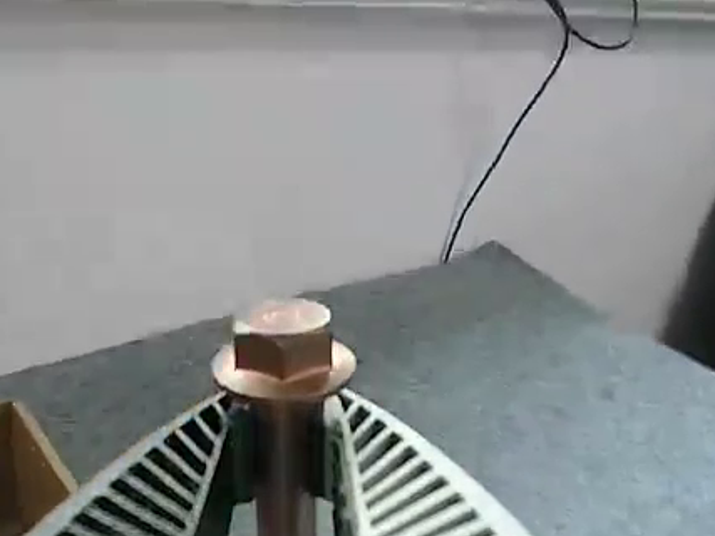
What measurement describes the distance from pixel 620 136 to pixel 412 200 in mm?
327

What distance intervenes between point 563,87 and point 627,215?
0.891 ft

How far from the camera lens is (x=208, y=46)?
1.849 ft

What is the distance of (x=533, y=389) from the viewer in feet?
2.132

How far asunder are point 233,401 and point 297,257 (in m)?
0.584

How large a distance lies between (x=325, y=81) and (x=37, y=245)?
271 mm

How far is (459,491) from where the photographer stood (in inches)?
3.86

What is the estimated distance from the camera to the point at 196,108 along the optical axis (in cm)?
57.6

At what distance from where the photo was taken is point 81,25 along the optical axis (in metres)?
0.498

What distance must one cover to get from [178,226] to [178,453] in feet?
1.685

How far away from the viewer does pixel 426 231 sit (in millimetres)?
807

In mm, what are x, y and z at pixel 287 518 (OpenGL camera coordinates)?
(-12, -42, -126)

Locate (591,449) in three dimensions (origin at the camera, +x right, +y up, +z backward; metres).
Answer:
(0.175, -0.136, -0.579)

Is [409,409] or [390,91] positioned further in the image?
[390,91]

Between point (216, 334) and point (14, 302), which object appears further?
point (216, 334)

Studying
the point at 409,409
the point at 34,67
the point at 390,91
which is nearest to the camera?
the point at 34,67

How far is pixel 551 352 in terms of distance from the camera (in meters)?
0.718

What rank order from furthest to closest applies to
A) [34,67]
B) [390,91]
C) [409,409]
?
1. [390,91]
2. [409,409]
3. [34,67]

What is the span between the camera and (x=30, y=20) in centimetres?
47.7

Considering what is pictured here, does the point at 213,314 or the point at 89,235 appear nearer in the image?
the point at 89,235

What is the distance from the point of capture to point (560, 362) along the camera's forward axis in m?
0.702

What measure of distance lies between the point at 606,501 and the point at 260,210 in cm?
35.3

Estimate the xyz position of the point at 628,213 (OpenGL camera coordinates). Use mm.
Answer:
(361, 72, -1044)
